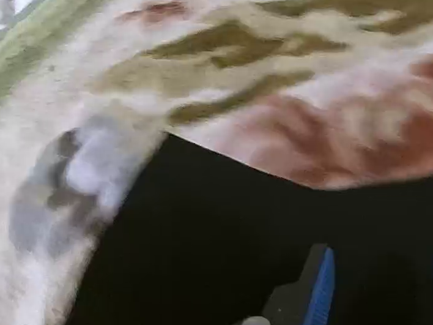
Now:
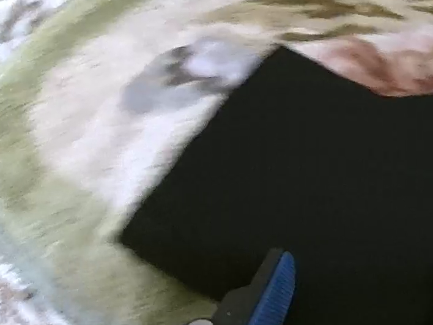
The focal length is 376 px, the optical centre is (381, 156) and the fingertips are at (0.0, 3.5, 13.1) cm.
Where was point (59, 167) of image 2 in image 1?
out of view
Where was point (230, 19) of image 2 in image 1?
[123, 86]
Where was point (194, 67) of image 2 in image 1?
[74, 175]
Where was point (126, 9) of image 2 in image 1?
[15, 81]
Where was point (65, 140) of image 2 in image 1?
out of view
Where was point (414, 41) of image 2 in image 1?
[361, 81]
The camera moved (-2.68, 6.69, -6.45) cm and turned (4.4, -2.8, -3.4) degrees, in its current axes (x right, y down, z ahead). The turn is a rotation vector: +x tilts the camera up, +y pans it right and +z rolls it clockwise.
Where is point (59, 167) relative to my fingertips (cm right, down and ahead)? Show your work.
In image 1: out of view, so can't triangulate
Depth ≈ 14.8 cm
Right of the camera ≈ -17.5 cm
Down from the camera ≈ 0.6 cm
Offset = (right, down, depth) - fingertips = (-17.5, 0.6, 14.8) - (0.0, 3.5, 13.1) = (-17.5, -2.9, 1.7) cm
Between the fingers? no
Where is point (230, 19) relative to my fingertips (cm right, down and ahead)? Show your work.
In image 1: (123, 86)
Lens distortion: large, but it mostly cancels out here
Without the rotation = (123, 86) rotated by (-4.4, 2.8, 3.4) degrees = (156, 103)
Parallax in y = 103 - 19 = 84 px
Pixels from centre = 103 - 156 = -53 px
Depth = (focal length × move down - pixels from centre × move ahead) / parallax = (376 × 6.69 - (-53) × (-6.45)) / 84 = (2515.44 - 341.85) / 84 = 2173.59 / 84 = 25.9 cm
Right of the camera ≈ -11.7 cm
Down from the camera ≈ -10.5 cm
Offset = (right, down, depth) - fingertips = (-11.7, -10.5, 25.9) - (0.0, 3.5, 13.1) = (-11.7, -14.0, 12.8) cm
Between the fingers? no
